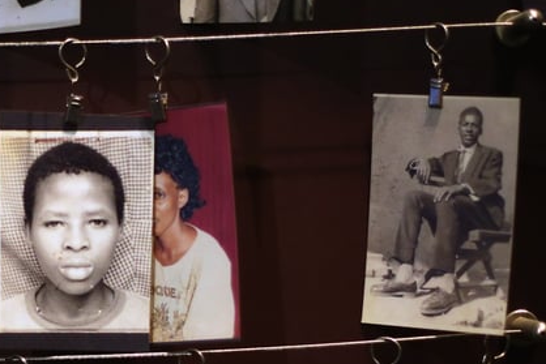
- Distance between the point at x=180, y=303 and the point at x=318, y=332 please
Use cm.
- 9.1 cm.
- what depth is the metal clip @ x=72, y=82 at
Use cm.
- 93.7 cm.
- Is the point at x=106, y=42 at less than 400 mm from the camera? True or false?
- False.
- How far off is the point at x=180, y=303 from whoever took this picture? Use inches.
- 36.3 in.
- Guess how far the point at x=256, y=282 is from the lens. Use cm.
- 93.7 cm.
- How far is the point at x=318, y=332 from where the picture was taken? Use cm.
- 93.9 cm.
